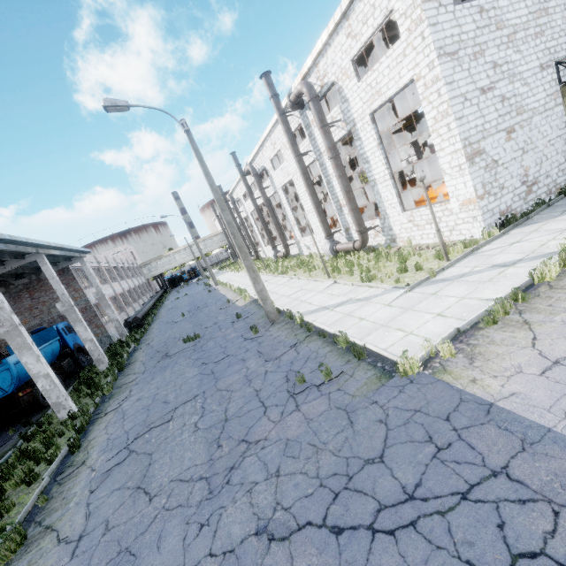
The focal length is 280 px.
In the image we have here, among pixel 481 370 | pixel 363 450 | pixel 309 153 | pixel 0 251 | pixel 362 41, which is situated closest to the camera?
pixel 363 450

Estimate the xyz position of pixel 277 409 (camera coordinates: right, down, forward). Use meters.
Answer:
(-0.13, 2.93, 6.54)

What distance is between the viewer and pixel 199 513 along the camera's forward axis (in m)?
4.76

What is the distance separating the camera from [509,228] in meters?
11.1

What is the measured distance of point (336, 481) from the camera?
4.27 m

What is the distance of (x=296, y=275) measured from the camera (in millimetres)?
20547

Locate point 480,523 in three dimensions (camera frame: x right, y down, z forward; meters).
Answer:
(2.17, 2.64, 3.11)

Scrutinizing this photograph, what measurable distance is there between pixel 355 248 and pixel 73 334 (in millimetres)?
21174

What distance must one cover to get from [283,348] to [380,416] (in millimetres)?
4869

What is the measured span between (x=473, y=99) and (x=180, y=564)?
615 inches

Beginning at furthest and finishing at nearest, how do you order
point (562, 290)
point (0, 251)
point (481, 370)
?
point (0, 251)
point (562, 290)
point (481, 370)

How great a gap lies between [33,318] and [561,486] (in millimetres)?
30421

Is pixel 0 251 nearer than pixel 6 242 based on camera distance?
No

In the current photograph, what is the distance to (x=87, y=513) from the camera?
5.91 meters

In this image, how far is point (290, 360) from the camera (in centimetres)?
856

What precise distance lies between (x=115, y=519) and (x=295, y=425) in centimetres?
385

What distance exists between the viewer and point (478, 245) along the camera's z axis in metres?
10.7

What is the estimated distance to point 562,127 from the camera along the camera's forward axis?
12.6 m

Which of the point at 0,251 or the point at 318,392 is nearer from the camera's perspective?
the point at 318,392

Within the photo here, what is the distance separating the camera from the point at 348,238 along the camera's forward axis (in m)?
20.5

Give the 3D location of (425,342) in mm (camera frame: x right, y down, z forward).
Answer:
(3324, 1389, 6586)

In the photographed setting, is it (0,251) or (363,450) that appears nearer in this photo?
(363,450)

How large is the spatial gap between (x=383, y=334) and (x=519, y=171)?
1027 cm
